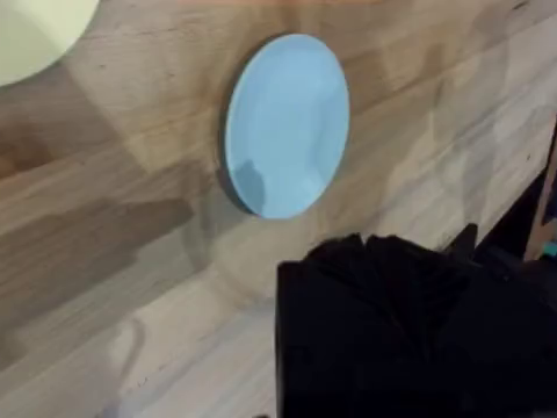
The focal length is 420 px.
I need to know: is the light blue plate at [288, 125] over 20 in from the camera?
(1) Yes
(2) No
(2) No

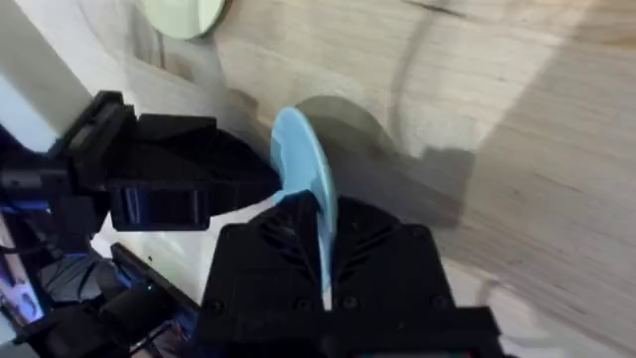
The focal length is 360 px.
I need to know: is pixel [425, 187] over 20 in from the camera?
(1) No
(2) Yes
(1) No

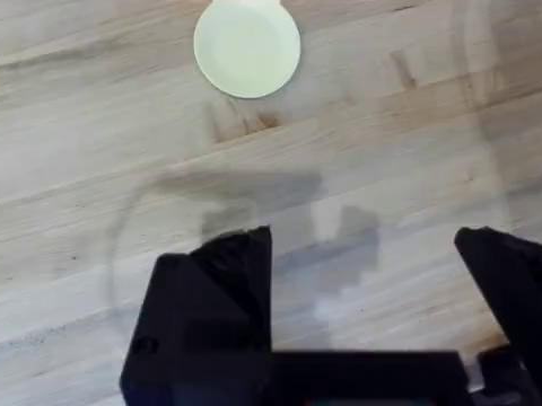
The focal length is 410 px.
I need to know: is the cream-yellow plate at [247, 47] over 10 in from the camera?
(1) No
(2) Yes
(2) Yes

